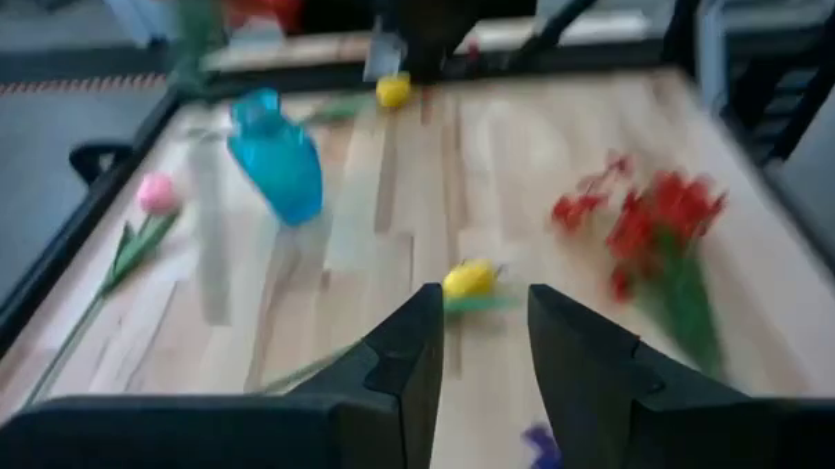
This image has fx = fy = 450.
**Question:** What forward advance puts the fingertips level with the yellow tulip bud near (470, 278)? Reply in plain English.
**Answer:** Along the gripper's pointing direction, the yellow tulip bud near (470, 278) lies ahead of the fingertips by 243 mm.

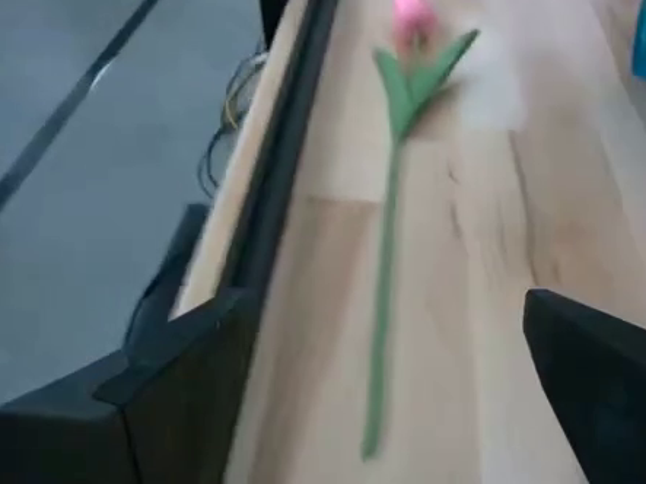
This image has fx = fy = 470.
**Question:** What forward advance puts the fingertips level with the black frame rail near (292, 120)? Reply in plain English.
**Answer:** Along the gripper's pointing direction, the black frame rail near (292, 120) lies ahead of the fingertips by 203 mm.

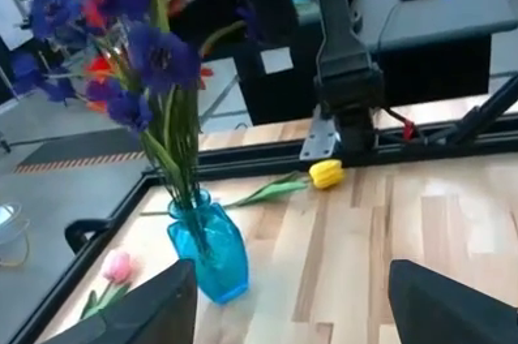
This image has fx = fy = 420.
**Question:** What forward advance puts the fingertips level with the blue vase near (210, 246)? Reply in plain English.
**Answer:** Along the gripper's pointing direction, the blue vase near (210, 246) lies ahead of the fingertips by 298 mm.

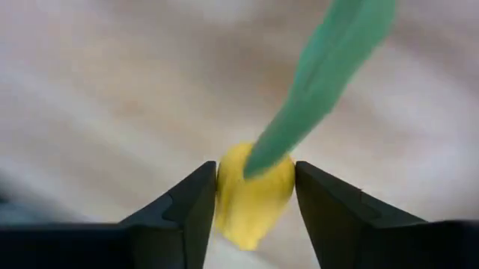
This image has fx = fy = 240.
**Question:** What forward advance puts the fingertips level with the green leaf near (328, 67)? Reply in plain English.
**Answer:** Along the gripper's pointing direction, the green leaf near (328, 67) lies ahead of the fingertips by 52 mm.

